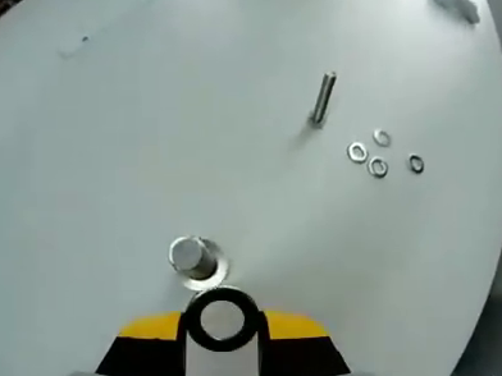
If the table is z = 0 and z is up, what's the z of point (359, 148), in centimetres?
Its height is 0.0 centimetres.

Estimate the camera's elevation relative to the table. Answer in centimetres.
It's 19.8 centimetres up.

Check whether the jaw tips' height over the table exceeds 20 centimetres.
No

